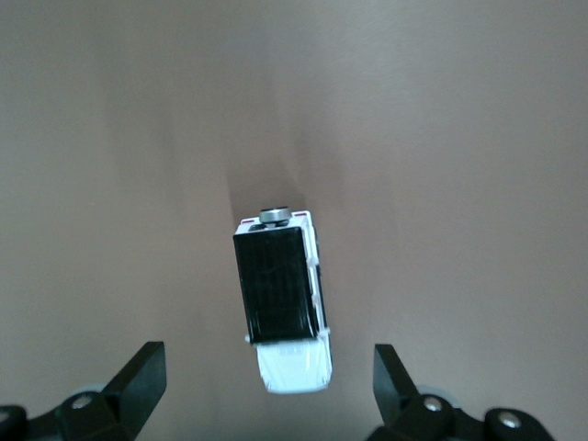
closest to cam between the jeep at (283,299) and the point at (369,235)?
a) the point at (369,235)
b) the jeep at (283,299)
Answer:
b
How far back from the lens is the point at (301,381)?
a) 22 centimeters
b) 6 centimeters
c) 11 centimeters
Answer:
a
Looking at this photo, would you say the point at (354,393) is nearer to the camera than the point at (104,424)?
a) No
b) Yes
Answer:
a
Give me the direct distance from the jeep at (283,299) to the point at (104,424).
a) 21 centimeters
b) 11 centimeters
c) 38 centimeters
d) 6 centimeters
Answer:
b
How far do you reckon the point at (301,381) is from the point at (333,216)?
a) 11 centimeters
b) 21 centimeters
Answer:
a
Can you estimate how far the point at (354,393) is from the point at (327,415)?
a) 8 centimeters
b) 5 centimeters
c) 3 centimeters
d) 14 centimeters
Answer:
c
